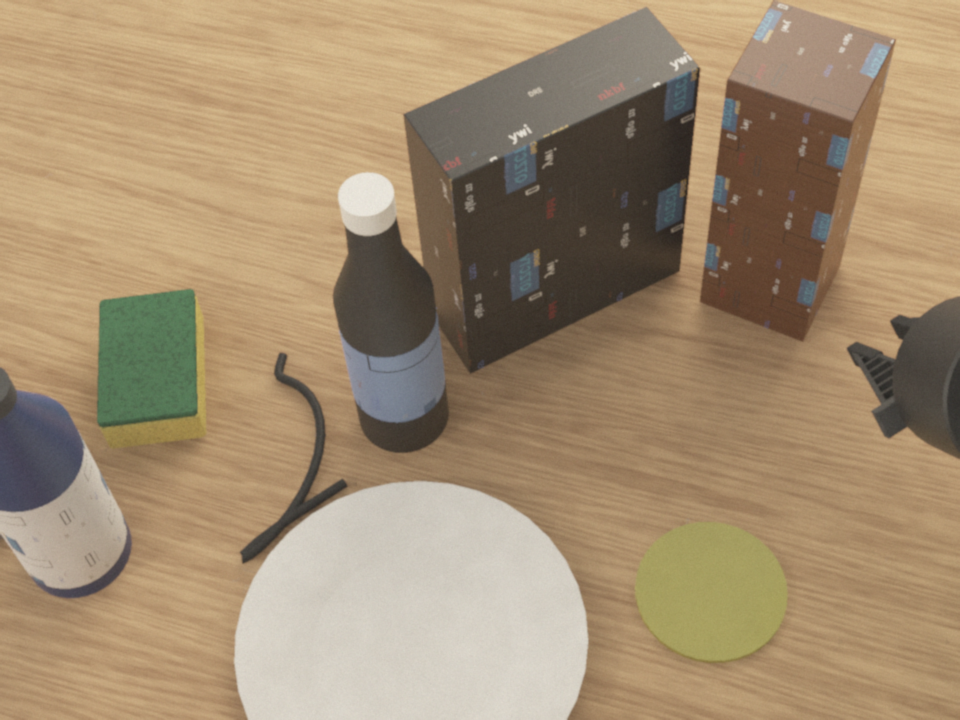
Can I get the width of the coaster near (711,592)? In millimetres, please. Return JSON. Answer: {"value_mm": 92}
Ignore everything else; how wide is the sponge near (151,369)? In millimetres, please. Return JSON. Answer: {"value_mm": 69}
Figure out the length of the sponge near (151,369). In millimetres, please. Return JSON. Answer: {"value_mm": 104}
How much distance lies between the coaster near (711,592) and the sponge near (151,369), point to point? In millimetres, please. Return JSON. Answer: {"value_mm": 388}
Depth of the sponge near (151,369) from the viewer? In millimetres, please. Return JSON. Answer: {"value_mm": 1020}
